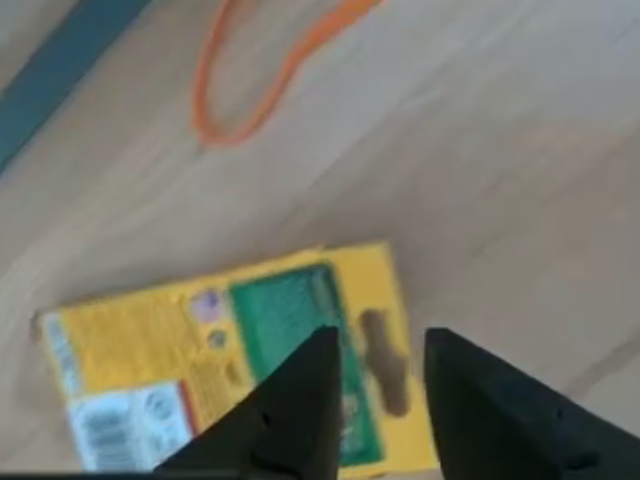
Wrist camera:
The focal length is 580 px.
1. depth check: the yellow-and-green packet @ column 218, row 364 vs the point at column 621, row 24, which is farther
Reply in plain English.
Of the yellow-and-green packet @ column 218, row 364 and the point at column 621, row 24, the one farther from the camera is the yellow-and-green packet @ column 218, row 364.
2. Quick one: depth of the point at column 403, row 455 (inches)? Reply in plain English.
The point at column 403, row 455 appears at a camera distance of 6.7 inches.
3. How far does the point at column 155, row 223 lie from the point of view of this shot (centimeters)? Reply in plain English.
The point at column 155, row 223 lies at roughly 18.6 centimeters from the camera.
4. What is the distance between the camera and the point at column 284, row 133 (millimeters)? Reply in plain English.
The range from the camera to the point at column 284, row 133 is 173 millimeters.
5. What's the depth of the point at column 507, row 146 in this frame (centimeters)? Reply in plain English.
The range from the camera to the point at column 507, row 146 is 16.2 centimeters.
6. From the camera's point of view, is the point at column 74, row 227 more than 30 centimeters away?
no
